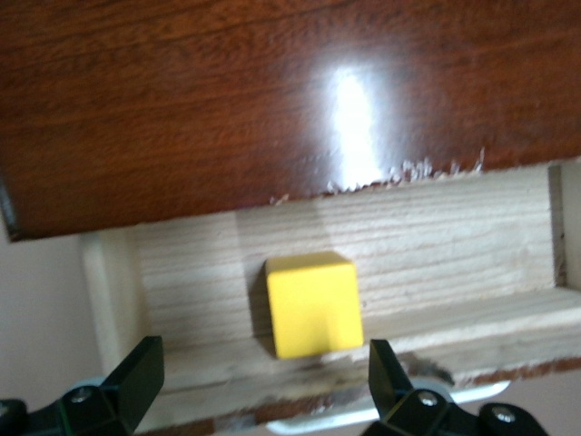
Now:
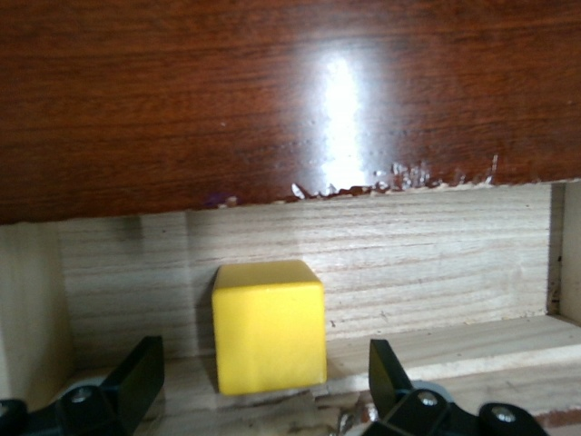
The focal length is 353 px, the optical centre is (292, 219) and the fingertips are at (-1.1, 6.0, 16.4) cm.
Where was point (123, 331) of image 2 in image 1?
[191, 317]
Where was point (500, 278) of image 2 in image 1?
[509, 256]
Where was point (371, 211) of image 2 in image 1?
[390, 204]
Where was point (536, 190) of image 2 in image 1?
[535, 176]
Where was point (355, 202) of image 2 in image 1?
[375, 197]
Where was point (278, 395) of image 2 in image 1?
[325, 358]
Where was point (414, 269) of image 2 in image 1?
[431, 252]
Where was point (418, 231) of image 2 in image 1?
[431, 219]
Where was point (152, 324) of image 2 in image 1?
[214, 311]
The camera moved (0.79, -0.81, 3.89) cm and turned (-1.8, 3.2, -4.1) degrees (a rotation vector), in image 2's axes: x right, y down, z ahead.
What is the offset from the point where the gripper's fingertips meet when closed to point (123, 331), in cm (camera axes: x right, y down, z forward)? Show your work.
Match in image 1: (191, 317)
Lens distortion: small
Without the rotation = (191, 317) rotated by (1.8, -3.2, 4.1) degrees = (164, 299)
Shift in x = 164 − 123 = 41 px
Pixels from centre = 164 − 292 = -128 px
Depth = (focal length × move right − pixels from centre × move ahead) ÷ shift = (353 × 0.79 − (-128) × 3.89) ÷ 41 = (278.87 − (-497.92)) ÷ 41 = 776.79 ÷ 41 = 18.9 cm
Right of the camera = (x − centre x) × depth ÷ focal length = (123 − 292) × 18.9 ÷ 353 = -9.0 cm
Down from the camera = (y − centre y) × depth ÷ focal length = (331 − 219) × 18.9 ÷ 353 = 6.0 cm
From the fingertips = (right, down, depth) − fingertips = (-9.0, 6.0, 18.9) − (-1.1, 6.0, 16.4) = (-7.9, 0.0, 2.5) cm
Is that point where the fingertips would close? no
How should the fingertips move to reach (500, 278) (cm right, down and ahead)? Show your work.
Match in image 1: (509, 256)
Lens distortion: small
Without the rotation = (509, 256) rotated by (1.8, -3.2, 4.1) degrees = (479, 258)
Shift in x = 479 − 500 = -21 px
Pixels from centre = 479 − 292 = 187 px
Depth = (focal length × move right − pixels from centre × move ahead) ÷ shift = (353 × 0.79 − 187 × 3.89) ÷ (-21) = (278.87 − 727.43) ÷ (-21) = -448.56 ÷ (-21) = 21.4 cm
Right of the camera ≈ 12.8 cm
Down from the camera ≈ 3.6 cm
From the fingertips = (right, down, depth) − fingertips = (12.8, 3.6, 21.4) − (-1.1, 6.0, 16.4) = (13.9, -2.4, 5.0) cm
Is that point where the fingertips would close? no
